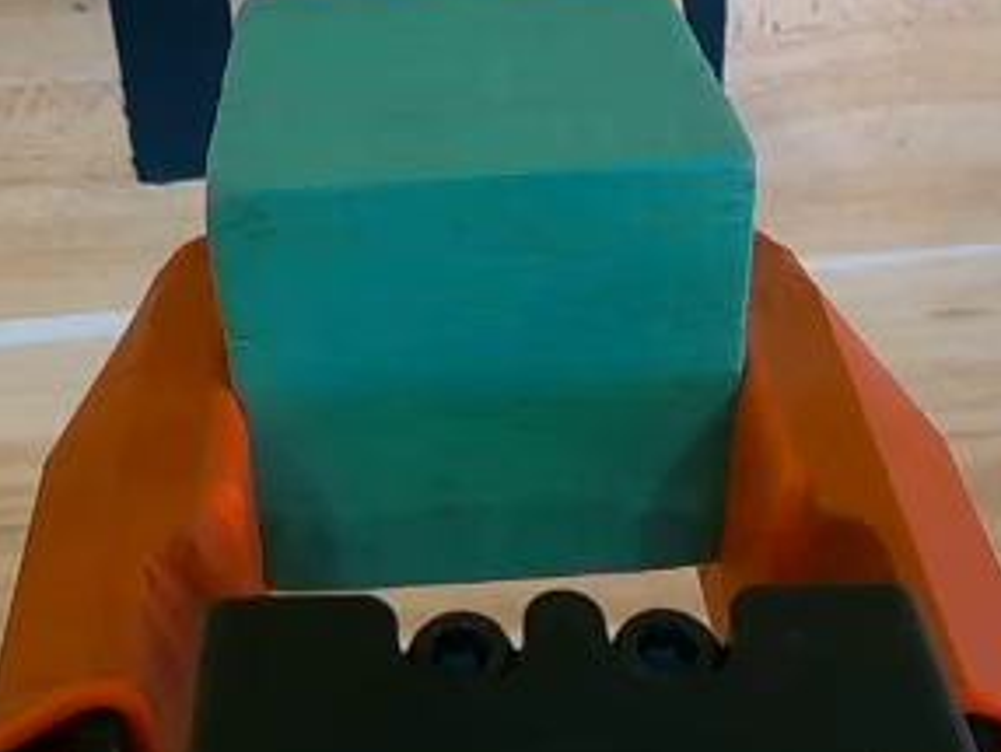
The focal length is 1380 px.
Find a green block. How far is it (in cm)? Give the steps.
Position in the image: (477, 180)
Edge pixels: (220, 297), (751, 260)
Apparent span = √((751 - 220)² + (297 - 260)²) = 532 px
Physical span ≈ 3.9 cm
Depth = focal length · physical span / apparent span = 1380 · 3.9 / 532 = 10.1 cm
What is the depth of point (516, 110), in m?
0.105
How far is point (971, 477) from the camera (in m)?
0.280
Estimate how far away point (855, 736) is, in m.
0.070
